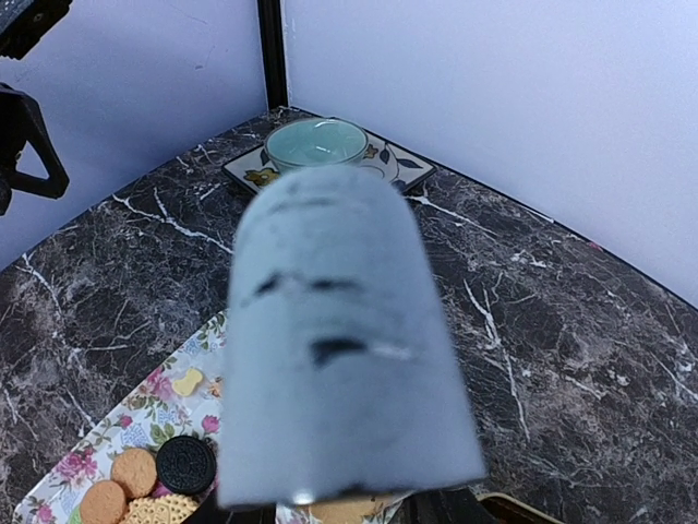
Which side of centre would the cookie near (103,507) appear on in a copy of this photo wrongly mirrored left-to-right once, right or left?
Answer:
right
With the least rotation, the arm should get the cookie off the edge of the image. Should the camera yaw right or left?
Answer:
right
